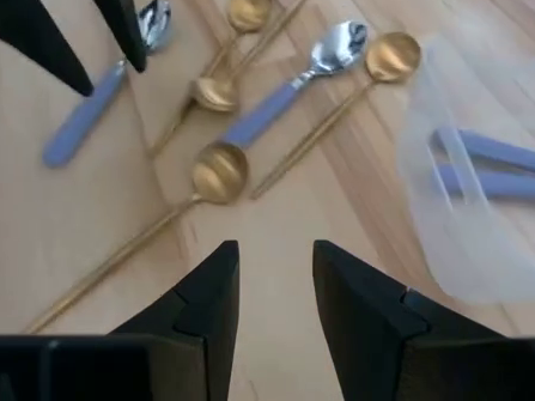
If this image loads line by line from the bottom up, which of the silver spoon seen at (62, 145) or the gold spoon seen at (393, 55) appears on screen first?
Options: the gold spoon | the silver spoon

the silver spoon

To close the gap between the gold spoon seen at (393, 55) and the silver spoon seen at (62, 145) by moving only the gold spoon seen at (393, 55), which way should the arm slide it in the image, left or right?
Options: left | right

left

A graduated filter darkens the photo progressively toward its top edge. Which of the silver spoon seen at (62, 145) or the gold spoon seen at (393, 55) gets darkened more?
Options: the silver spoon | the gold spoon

the gold spoon

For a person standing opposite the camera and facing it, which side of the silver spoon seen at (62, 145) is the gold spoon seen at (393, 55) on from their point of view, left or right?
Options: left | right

left

